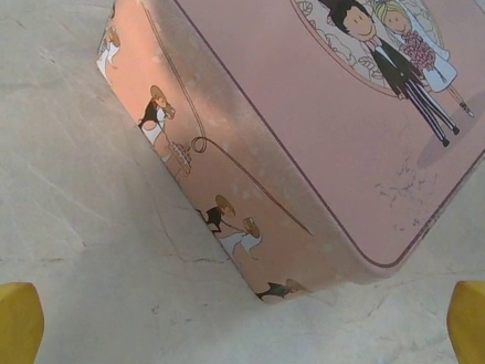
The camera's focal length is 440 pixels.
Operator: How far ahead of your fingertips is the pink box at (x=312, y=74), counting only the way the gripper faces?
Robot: 120 mm.
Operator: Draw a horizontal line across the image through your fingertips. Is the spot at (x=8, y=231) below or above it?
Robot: Above.
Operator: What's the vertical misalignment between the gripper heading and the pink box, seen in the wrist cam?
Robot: Up by 14 mm.
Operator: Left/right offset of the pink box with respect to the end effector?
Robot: Right by 31 mm.
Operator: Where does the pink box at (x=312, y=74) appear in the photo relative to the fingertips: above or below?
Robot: Above.
